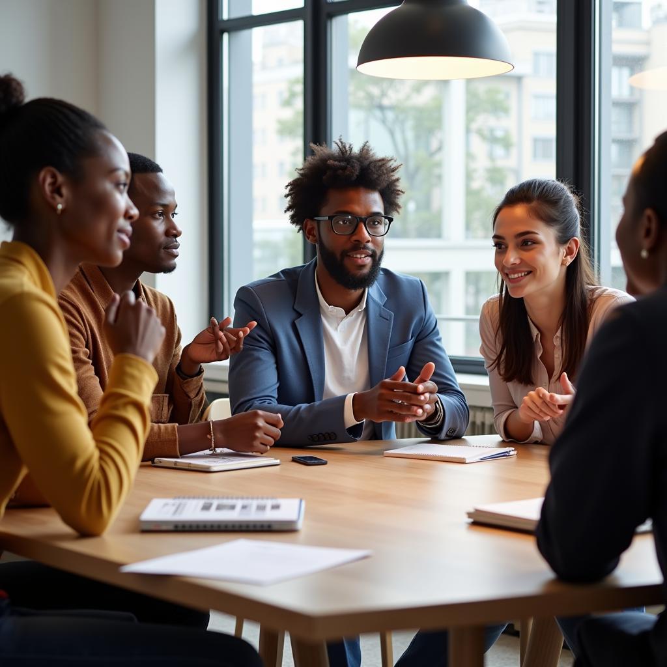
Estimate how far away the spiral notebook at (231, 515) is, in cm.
156.6
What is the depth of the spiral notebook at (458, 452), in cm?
238.1
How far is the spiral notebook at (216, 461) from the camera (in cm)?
218.8
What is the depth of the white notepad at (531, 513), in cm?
157.2
